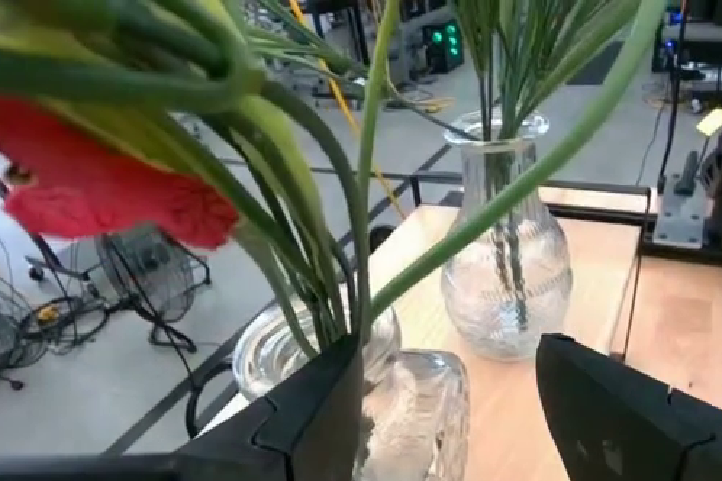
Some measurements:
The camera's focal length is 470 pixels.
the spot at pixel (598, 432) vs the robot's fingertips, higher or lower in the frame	lower
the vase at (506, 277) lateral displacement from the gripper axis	0.042 m right
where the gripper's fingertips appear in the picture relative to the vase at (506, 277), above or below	below
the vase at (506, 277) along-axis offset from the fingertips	0.127 m
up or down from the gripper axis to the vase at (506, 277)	down
